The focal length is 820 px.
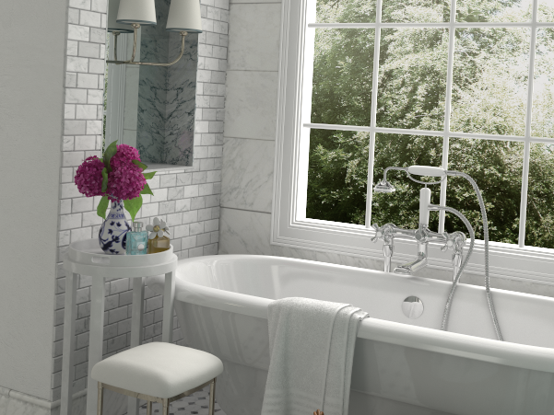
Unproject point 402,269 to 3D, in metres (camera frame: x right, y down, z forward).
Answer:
(0.54, 0.26, 3.56)

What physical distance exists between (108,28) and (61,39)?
0.49m

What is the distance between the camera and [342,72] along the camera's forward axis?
31.5ft

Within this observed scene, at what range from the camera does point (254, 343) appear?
324 cm

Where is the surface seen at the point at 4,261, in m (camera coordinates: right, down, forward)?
(-1.19, 0.23, 3.64)

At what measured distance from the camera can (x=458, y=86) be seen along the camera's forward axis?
8936mm

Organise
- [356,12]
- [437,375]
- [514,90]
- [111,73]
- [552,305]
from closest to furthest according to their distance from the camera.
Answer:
1. [437,375]
2. [552,305]
3. [111,73]
4. [514,90]
5. [356,12]

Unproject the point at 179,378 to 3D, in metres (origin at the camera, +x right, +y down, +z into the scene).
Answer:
(-0.33, 0.57, 2.82)

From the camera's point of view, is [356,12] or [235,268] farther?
[356,12]

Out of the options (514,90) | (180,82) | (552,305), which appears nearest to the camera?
(552,305)

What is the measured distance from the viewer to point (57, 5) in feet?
11.1

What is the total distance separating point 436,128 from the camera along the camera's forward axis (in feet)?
29.9

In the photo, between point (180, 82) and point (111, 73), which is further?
point (180, 82)

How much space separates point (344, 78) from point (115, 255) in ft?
22.5

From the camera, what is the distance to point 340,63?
31.6 feet

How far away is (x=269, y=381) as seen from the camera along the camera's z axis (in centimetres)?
299

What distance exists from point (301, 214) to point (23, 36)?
1.68 meters

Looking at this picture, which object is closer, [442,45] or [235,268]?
[235,268]

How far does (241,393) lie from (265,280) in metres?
0.74

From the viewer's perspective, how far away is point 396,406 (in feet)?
9.88

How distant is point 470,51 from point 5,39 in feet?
20.8

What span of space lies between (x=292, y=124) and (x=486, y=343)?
6.04ft

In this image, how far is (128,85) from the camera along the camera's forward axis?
4.01 meters
